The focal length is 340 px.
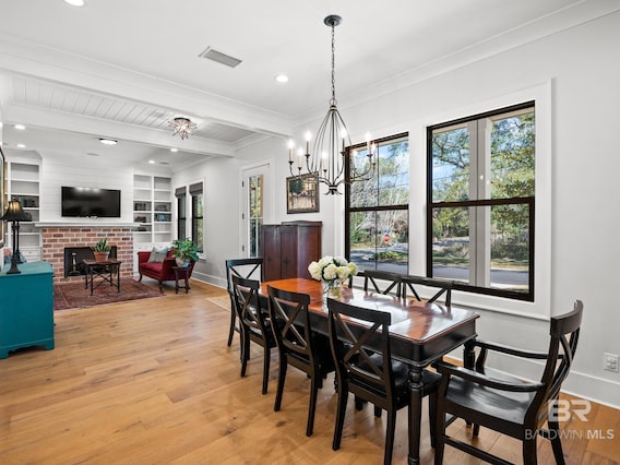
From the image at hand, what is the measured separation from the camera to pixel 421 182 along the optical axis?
11.7 ft

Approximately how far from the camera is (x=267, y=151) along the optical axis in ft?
18.9

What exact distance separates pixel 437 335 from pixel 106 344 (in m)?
3.52

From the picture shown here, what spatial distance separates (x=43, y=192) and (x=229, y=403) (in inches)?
302

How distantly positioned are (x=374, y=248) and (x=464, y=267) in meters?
1.07

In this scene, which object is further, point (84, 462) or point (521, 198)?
point (521, 198)

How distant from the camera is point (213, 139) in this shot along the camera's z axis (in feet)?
20.6

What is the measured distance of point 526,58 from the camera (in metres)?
2.88

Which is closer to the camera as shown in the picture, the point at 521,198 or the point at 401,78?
the point at 521,198

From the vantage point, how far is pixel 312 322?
7.73 feet

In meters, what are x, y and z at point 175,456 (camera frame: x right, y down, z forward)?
(-0.77, 1.28, 1.91)

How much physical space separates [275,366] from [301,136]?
10.7ft

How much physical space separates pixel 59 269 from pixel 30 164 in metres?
2.44

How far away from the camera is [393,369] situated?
2055 millimetres

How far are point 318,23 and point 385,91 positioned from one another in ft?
4.61

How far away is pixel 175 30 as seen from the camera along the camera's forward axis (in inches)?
110

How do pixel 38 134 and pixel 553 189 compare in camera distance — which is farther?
pixel 38 134

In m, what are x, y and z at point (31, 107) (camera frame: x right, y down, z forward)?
(-3.70, -1.66, 4.37)

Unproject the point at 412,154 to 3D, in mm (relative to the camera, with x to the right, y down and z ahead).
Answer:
(1078, -829, 3647)

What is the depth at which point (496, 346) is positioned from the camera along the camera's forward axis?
1.93 m

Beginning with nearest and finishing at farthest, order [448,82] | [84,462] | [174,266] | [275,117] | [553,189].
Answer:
1. [84,462]
2. [553,189]
3. [448,82]
4. [275,117]
5. [174,266]

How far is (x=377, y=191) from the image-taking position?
4.12 metres

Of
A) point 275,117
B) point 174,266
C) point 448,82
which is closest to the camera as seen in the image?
point 448,82
